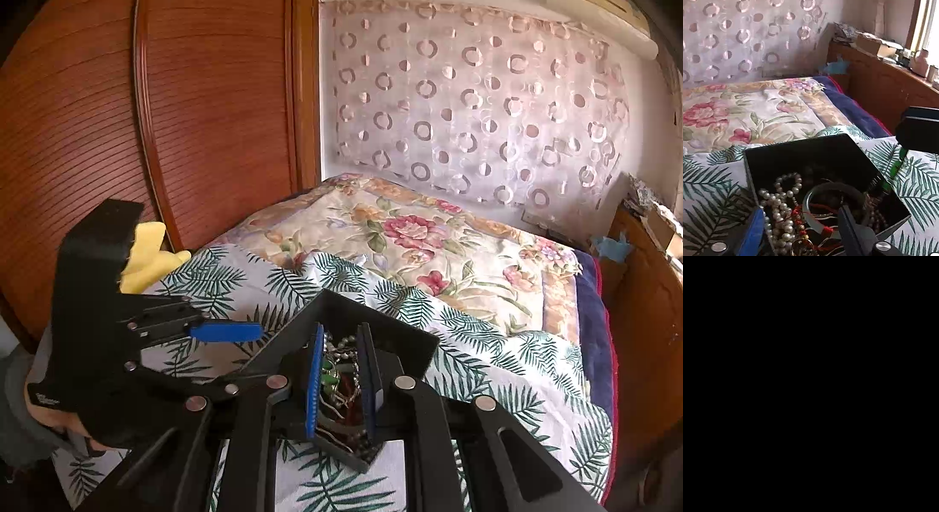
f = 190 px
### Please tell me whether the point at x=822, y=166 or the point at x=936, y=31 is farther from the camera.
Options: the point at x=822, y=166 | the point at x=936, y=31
the point at x=936, y=31

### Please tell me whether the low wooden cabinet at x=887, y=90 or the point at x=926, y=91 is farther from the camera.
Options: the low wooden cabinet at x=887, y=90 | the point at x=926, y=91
the low wooden cabinet at x=887, y=90

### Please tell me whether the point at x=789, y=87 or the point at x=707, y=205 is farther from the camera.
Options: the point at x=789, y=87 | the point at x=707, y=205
the point at x=789, y=87

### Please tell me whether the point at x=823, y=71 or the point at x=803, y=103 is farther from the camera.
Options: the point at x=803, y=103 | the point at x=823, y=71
the point at x=823, y=71

